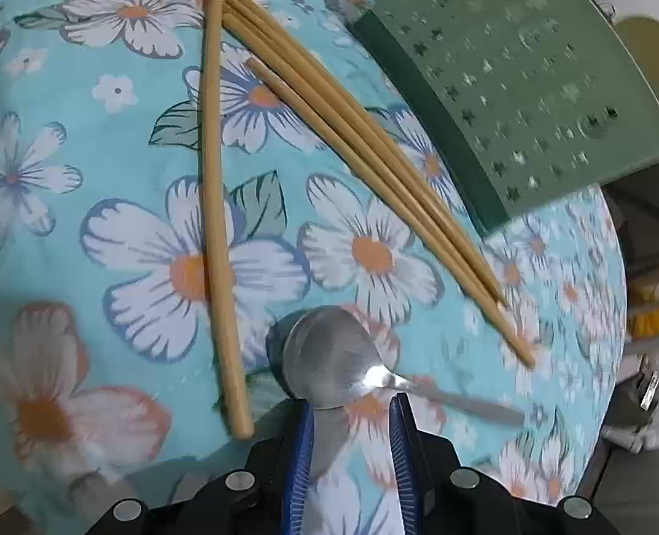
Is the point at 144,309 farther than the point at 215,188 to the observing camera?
No

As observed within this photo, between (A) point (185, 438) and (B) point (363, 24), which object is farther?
(B) point (363, 24)

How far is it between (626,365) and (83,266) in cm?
178.9

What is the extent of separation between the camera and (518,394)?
0.195 metres

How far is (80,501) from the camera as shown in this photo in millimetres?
80

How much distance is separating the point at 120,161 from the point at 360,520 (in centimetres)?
15.0

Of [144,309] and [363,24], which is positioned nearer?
[144,309]

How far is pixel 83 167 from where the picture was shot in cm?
9.9

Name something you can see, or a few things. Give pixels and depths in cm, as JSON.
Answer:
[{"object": "shiny steel spoon", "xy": [327, 360], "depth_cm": 12.2}]

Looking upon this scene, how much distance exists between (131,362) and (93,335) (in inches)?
0.54

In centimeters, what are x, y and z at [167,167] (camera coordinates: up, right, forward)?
(3.5, -5.5, 11.7)

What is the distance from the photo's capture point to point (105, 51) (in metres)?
0.114

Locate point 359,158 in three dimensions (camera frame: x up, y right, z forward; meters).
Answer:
(0.051, 0.014, 0.171)

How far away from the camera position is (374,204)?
170mm

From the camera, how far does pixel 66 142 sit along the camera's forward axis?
9.7 centimetres

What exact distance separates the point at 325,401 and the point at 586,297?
30.8 cm

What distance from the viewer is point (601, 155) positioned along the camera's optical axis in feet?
0.529

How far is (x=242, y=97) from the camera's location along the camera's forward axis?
14.6cm
